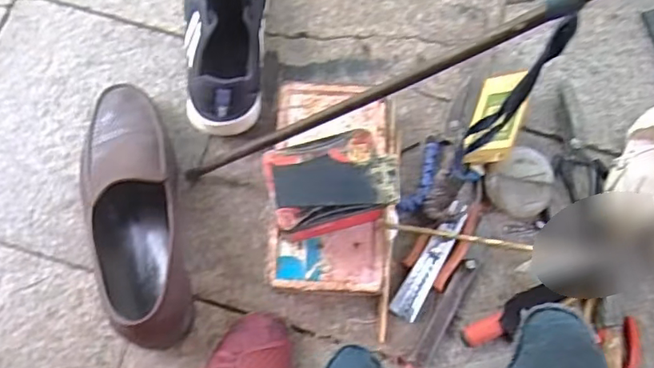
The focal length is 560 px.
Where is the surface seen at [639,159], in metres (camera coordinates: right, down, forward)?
(0.343, -0.027, 0.620)

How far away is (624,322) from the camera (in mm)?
587

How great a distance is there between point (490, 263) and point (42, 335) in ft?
1.582

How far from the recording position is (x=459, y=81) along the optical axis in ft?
2.230

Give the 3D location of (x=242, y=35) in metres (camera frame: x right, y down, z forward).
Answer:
(-0.089, -0.157, 0.597)

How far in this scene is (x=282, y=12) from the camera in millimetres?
702

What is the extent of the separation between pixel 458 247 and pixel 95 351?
15.68 inches

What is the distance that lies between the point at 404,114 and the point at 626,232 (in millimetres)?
271

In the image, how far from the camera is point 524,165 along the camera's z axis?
0.616 m

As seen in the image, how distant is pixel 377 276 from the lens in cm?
57.0

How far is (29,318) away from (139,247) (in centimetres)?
13.8

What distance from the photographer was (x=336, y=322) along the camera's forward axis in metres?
0.604

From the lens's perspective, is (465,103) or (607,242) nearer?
(607,242)

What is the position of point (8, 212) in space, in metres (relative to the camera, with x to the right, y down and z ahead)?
(-0.353, 0.031, 0.625)

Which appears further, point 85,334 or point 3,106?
point 3,106

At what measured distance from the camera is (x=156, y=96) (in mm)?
665

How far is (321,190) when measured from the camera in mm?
522

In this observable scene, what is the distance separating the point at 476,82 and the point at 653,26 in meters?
0.244

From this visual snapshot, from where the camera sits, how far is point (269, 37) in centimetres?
69.6

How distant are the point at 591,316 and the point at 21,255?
0.615 m
